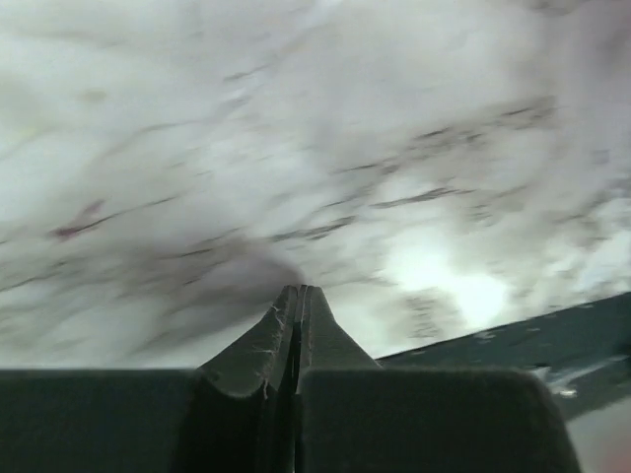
**Question:** If you measured straight from the tabletop located at (197, 147) to pixel (520, 68) with a ruler, what would you get?
a) 0.07m b) 0.19m c) 0.12m
**Answer:** c) 0.12m

**Question:** Distance of the tabletop located at (197, 147) from the lens?
a) 0.23m b) 0.44m c) 0.87m d) 0.12m
**Answer:** d) 0.12m

**Question:** So how much further back is pixel (135, 273) than pixel (31, 121), then? A rough figure will do.
**Answer:** 0.03m.

**Question:** Distance of pixel (196, 276) from the lens?
a) 0.13m b) 0.23m c) 0.71m d) 0.41m
**Answer:** a) 0.13m

